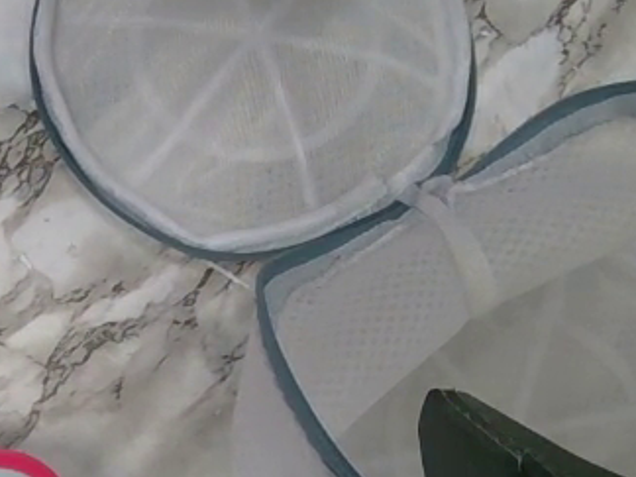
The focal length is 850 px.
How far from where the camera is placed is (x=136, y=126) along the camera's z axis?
31.3cm

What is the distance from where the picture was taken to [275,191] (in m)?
0.32

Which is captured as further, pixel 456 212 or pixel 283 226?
pixel 283 226

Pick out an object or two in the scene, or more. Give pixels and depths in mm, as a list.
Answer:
- round lid [254,79]: 324 mm
- laundry bag [587,354]: 289 mm

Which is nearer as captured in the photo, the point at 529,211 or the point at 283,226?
the point at 529,211

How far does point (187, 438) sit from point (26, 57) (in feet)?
0.50

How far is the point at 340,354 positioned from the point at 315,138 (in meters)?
0.11

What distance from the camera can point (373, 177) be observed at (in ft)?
1.06

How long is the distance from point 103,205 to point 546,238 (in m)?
0.15

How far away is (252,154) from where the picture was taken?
1.044 ft

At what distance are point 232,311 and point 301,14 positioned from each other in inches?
4.58

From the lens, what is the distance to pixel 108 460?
288 mm

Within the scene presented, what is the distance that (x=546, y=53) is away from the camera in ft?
1.13

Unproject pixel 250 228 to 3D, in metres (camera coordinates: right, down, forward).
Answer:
(-0.026, -0.003, 0.313)

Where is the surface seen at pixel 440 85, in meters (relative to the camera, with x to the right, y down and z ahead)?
(0.045, -0.057, 0.336)

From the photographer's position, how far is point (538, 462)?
4.25 inches

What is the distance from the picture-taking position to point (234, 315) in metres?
0.31
